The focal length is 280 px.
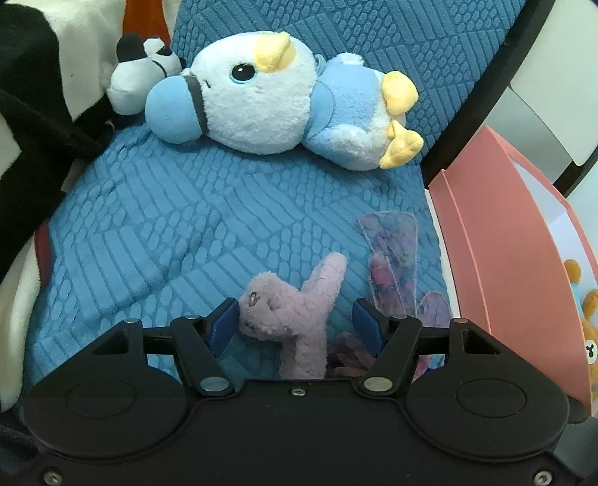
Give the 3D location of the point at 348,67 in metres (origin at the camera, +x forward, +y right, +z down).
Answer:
(0.230, 0.046, -0.169)

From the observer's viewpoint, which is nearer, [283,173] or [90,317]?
[90,317]

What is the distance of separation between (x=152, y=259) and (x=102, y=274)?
39mm

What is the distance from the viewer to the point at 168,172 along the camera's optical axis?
22.0 cm

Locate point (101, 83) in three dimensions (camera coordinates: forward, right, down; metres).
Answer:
(0.185, -0.187, -0.151)

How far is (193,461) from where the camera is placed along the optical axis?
0.127ft

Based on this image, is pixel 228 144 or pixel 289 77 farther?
pixel 228 144

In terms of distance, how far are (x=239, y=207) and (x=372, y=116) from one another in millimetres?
142

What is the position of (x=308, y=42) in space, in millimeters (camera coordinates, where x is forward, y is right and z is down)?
(255, 9, -222)

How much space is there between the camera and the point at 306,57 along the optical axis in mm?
210

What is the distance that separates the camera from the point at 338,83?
0.22 meters

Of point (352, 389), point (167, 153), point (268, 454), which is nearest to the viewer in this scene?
point (268, 454)

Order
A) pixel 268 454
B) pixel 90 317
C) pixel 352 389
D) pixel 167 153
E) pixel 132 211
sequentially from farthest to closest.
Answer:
pixel 167 153
pixel 132 211
pixel 90 317
pixel 352 389
pixel 268 454

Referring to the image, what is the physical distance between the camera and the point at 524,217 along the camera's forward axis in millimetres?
198

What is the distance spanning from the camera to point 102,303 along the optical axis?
14.7 centimetres

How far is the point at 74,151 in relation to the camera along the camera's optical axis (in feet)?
0.57

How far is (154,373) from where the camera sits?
0.203ft

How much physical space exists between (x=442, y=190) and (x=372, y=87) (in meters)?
0.17

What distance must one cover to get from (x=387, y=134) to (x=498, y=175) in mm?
130

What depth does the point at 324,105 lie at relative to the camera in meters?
0.22

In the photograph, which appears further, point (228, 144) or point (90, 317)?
point (228, 144)

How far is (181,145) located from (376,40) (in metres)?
0.23

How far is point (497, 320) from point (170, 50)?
16.84 inches
